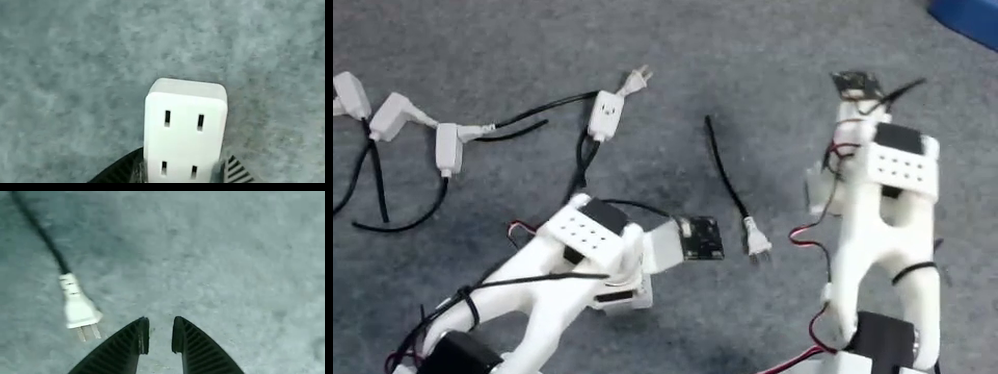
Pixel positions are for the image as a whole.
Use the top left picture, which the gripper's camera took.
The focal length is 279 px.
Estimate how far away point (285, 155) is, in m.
0.128
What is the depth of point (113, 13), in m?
0.104
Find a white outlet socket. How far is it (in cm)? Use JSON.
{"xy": [185, 128], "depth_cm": 10.5}
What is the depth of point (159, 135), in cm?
10.8
